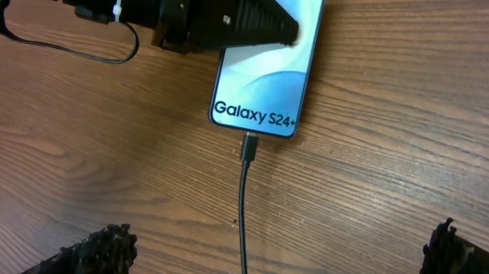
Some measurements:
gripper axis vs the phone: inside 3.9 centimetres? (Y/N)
Y.
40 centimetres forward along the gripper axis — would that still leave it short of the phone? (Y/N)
N.
